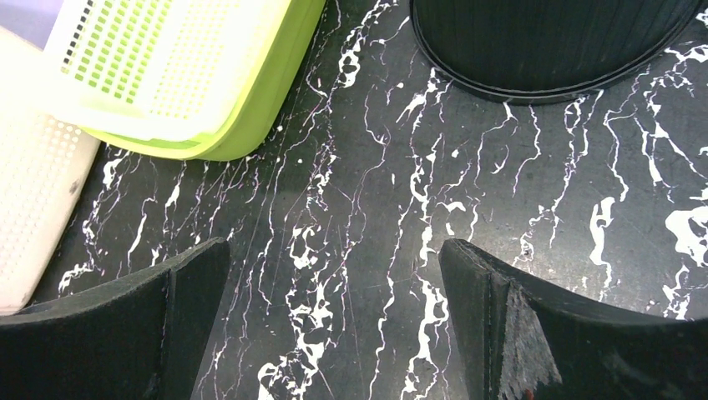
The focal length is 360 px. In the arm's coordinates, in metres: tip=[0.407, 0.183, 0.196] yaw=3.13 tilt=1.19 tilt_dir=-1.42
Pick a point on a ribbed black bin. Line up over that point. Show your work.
Ribbed black bin: at (534, 52)
Spot straight below the gripper: (418, 277)
Offset right in the picture ≈ 0.106 m
Offset up in the picture ≈ 0.149 m
Picture right, in the arm's axes = (cos(yaw), sin(yaw)) = (cos(3.13), sin(3.13)) = (-1.000, 0.012)
Picture up, in the arm's axes = (-sin(yaw), cos(yaw)) = (-0.012, -1.000)
Move = offset right · picture right + offset up · picture up = 0.106 · (-1.000, 0.012) + 0.149 · (-0.012, -1.000) = (-0.108, -0.148) m
Target = tip + move = (0.407, 0.183) + (-0.108, -0.148) = (0.299, 0.035) m
Length of the move = √((-0.108)² + (-0.148)²) = 0.183 m
Lined up to begin with (within 0.02 m)? 0.183 ≥ 0.02, so no
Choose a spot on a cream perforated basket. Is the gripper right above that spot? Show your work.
Cream perforated basket: at (175, 67)
Spot straight below the gripper: (418, 277)
Offset right in the picture ≈ -0.289 m
Offset up in the picture ≈ 0.275 m
Picture right, in the arm's axes = (cos(yaw), sin(yaw)) = (cos(3.13), sin(3.13)) = (-1.000, 0.012)
Picture up, in the arm's axes = (-sin(yaw), cos(yaw)) = (-0.012, -1.000)
Move = offset right · picture right + offset up · picture up = -0.289 · (-1.000, 0.012) + 0.275 · (-0.012, -1.000) = (0.286, -0.278) m
Target = tip + move = (0.407, 0.183) + (0.286, -0.278) = (0.693, -0.095) m
Length of the move = √(0.286² + (-0.278)²) = 0.399 m
Lined up (within 0.02 m)? 0.399 ≥ 0.02, so no
